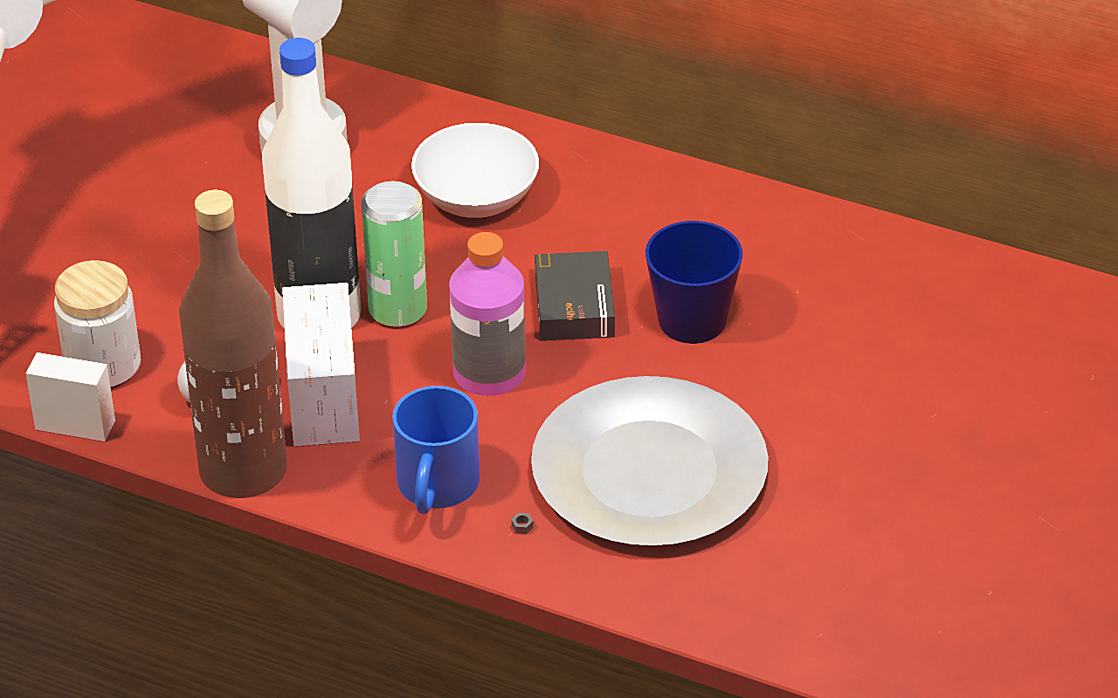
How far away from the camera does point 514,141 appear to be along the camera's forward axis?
302.7 cm

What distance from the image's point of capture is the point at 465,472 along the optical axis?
271.3 centimetres

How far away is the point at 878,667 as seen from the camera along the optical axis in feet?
8.519

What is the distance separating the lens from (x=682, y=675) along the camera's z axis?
262.6 centimetres

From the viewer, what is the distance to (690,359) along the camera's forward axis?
9.377 feet

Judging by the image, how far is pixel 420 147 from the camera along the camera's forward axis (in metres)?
3.009

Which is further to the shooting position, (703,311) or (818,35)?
(818,35)

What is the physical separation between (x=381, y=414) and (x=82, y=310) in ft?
0.898

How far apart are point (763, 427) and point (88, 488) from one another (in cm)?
134.6

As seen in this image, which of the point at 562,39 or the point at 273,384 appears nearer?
the point at 273,384

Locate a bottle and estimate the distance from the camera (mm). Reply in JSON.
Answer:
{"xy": [231, 362], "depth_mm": 2629}

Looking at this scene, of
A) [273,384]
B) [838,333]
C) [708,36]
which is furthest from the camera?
[708,36]

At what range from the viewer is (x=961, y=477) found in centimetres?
274.9

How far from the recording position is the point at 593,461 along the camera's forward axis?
2.761m

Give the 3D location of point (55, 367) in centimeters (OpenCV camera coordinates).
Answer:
(-43.1, 1.6, 275.7)

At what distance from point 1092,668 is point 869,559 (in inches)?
8.24

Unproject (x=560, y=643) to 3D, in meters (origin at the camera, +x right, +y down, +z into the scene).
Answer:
(0.002, 0.341, 3.721)

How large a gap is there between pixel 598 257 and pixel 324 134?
30.8 cm

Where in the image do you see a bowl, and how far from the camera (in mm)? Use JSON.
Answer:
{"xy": [475, 168], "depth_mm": 3040}
